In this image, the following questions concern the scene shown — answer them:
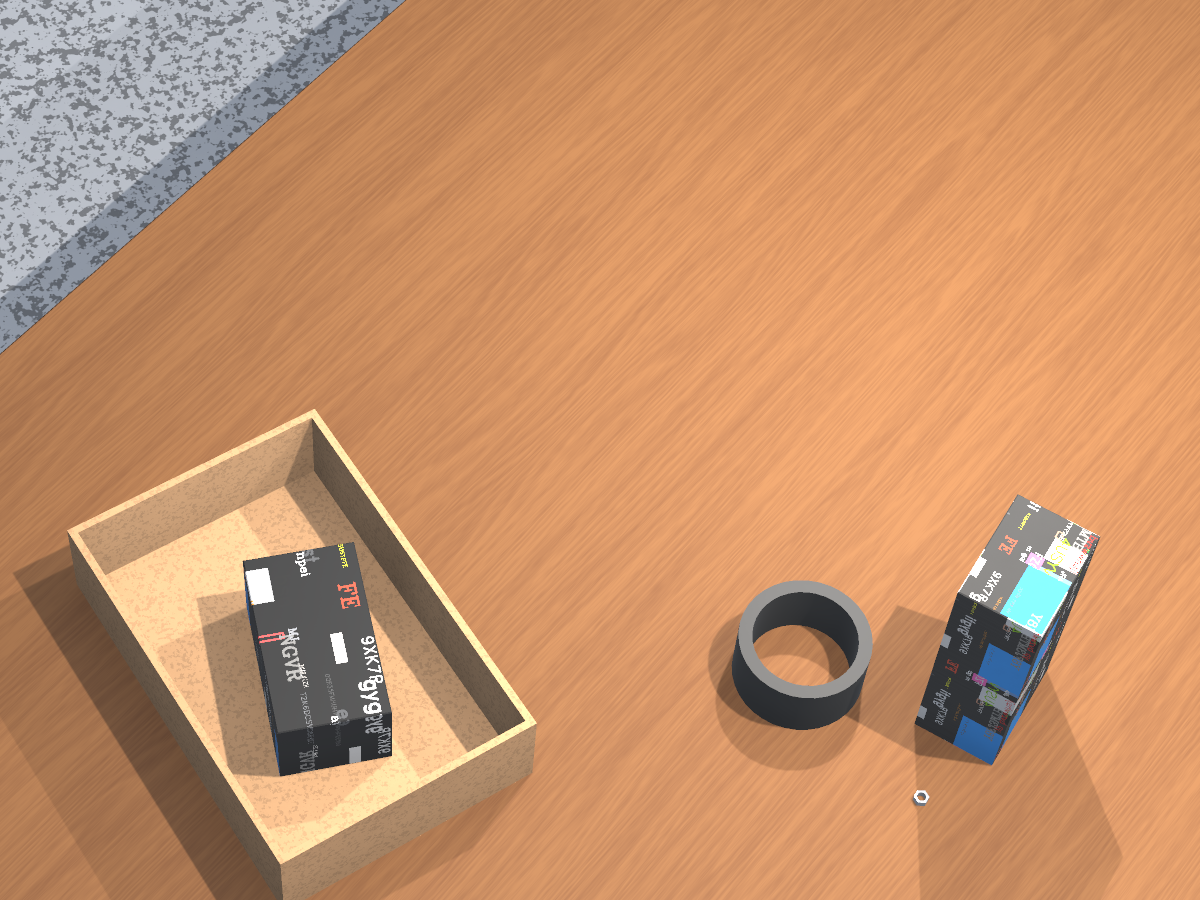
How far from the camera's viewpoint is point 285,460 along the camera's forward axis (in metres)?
2.104

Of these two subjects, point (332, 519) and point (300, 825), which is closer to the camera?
point (300, 825)

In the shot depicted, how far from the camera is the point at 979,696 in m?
1.982

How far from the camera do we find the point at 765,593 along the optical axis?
6.738 feet

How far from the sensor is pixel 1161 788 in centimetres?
204.2

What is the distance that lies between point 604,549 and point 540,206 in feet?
1.054

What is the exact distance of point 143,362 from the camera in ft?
7.175

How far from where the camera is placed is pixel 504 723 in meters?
2.003

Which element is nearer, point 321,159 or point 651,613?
point 651,613

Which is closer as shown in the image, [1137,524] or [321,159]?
[1137,524]

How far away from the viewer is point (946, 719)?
2.029 m

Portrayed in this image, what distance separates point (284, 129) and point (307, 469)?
0.332 m

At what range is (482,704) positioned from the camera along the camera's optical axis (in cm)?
202.9

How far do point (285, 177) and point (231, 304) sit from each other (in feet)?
0.429

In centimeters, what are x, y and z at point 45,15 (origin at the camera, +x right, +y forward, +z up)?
(-67.8, 351.3, 53.2)

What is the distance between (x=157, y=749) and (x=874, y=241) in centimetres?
70.8

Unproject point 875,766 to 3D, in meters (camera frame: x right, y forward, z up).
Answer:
(0.195, 2.038, -0.225)
